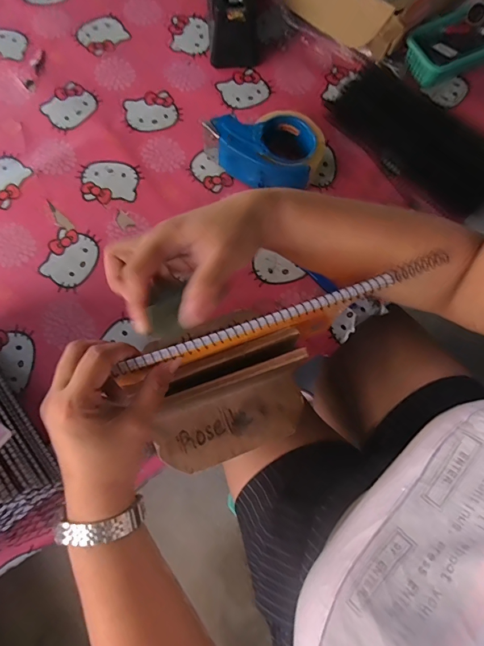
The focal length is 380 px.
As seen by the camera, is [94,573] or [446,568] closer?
[446,568]

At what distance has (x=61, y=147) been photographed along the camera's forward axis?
1.887ft

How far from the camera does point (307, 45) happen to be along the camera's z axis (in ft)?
2.086

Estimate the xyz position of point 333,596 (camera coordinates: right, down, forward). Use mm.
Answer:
(57, 170, 238)

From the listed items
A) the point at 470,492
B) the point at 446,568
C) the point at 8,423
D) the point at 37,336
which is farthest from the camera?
the point at 37,336

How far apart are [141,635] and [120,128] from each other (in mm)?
619

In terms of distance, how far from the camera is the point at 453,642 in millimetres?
180

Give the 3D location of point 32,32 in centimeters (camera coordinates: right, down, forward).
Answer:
(-34.3, -47.3, 62.4)

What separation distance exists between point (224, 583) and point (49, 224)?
1.042 m

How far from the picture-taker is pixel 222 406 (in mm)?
475

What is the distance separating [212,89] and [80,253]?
339mm

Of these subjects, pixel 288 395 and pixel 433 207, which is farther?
pixel 433 207

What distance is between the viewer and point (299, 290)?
52.5cm

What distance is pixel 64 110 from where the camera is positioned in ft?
1.930

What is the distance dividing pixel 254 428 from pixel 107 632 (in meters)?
0.253

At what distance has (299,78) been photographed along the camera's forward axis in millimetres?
622

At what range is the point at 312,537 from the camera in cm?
41.5

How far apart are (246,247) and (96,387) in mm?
151

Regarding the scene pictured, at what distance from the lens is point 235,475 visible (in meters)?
0.506

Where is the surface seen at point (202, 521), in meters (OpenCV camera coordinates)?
(-0.117, 0.585, 1.130)

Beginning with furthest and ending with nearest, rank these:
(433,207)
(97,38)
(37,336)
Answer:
(97,38), (433,207), (37,336)

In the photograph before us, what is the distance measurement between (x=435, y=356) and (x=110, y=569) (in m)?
0.497

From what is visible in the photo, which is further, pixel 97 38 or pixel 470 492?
pixel 97 38
